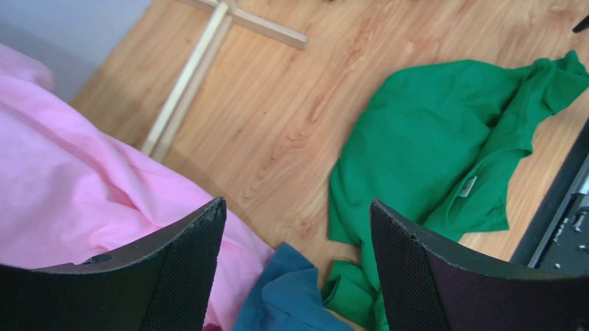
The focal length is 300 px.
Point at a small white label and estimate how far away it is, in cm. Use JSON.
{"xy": [469, 184], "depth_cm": 39.7}
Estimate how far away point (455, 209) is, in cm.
40.0
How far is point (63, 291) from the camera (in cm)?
4.8
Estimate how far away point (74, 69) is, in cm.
45.7
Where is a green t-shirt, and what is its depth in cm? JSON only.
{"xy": [438, 144], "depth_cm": 41.0}
